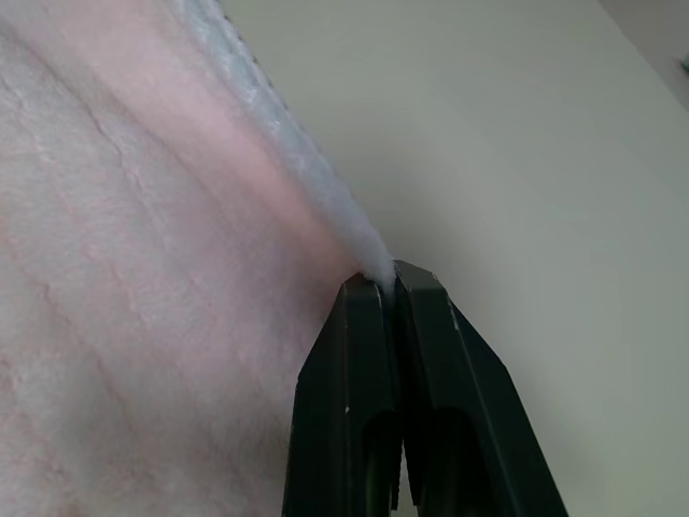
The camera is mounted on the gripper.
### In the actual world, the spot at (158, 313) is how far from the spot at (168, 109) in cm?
5.2 cm

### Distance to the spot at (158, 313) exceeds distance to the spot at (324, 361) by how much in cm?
2.3 cm

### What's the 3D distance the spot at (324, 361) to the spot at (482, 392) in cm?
2.4 cm

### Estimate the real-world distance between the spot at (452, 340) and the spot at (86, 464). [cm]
7.0 cm

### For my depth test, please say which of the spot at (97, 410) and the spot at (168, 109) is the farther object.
the spot at (168, 109)

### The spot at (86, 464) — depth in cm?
7.8 cm

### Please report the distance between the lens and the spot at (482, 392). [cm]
6.1 cm

